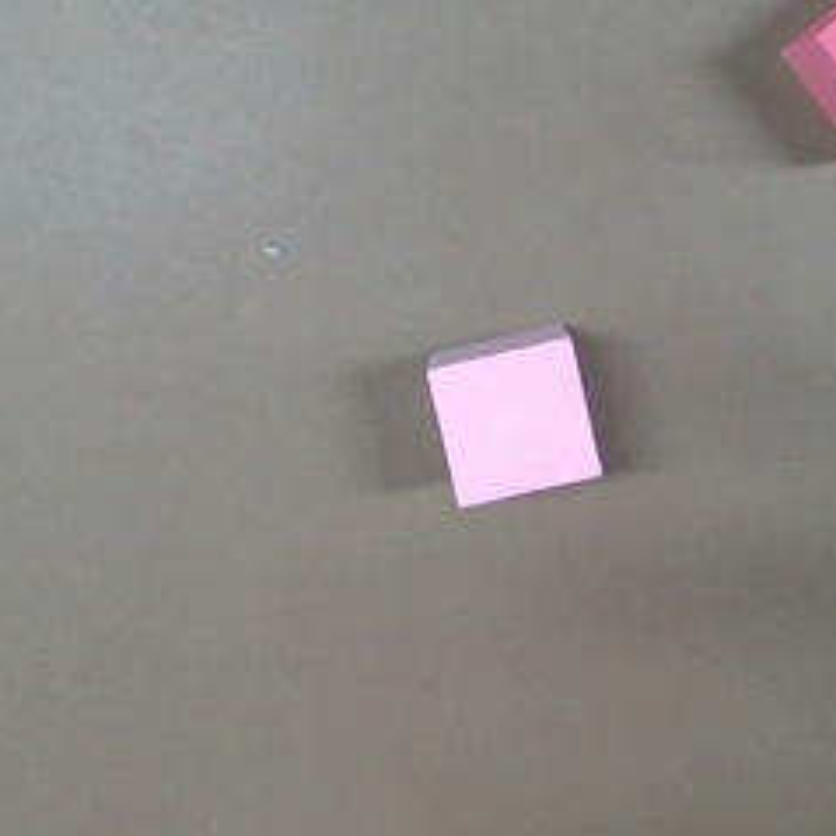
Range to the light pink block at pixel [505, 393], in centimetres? 56
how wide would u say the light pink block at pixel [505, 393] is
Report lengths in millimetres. 60
